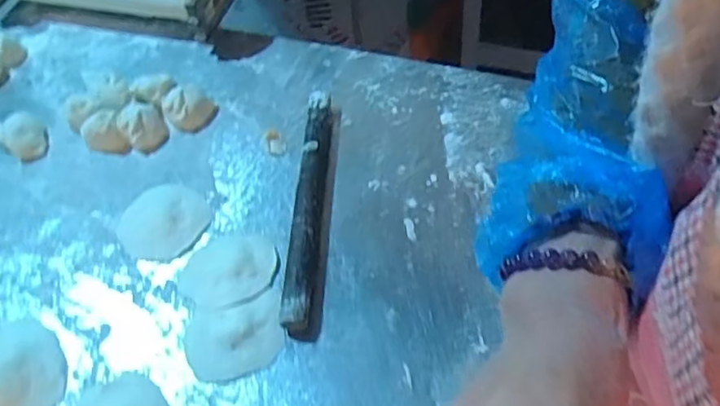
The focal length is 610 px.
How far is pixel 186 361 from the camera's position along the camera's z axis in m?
0.557

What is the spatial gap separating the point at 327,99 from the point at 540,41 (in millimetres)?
823

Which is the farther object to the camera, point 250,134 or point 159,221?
point 250,134

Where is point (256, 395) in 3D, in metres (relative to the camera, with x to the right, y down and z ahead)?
(-0.090, 0.169, 0.533)

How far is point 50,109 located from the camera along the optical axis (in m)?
0.762

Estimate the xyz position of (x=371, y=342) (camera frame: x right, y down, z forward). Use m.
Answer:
(0.011, 0.129, 0.561)

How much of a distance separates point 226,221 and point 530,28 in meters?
0.950

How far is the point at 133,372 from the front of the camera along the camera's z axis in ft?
1.846

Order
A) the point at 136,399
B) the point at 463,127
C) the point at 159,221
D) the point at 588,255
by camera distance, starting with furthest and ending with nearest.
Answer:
the point at 463,127 → the point at 159,221 → the point at 136,399 → the point at 588,255

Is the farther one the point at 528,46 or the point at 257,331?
the point at 528,46

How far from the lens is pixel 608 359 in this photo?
0.890ft

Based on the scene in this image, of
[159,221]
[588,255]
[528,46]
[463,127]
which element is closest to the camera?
[588,255]

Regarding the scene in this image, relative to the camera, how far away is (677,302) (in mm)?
248

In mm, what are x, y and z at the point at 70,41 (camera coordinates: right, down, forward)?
(-406, -227, 853)

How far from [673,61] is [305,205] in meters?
0.420

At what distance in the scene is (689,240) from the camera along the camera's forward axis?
24.3 centimetres

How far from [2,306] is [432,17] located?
3.863 ft

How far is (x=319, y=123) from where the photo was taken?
0.692 m

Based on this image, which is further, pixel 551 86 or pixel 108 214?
pixel 108 214

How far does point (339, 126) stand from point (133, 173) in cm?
24.6

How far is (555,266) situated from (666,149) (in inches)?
2.95

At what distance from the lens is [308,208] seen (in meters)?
0.624

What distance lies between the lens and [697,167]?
0.284m
